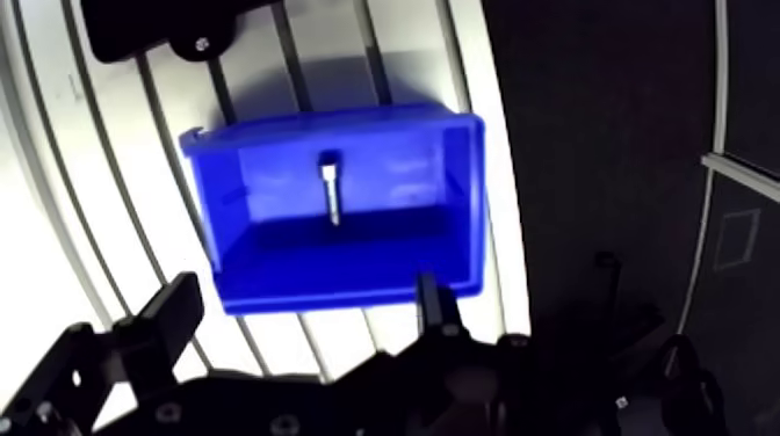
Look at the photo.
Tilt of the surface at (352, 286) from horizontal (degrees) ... 83
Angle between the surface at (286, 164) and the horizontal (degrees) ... 2
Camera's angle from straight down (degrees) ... 22
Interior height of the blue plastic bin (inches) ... 3
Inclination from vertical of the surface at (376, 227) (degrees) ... 53
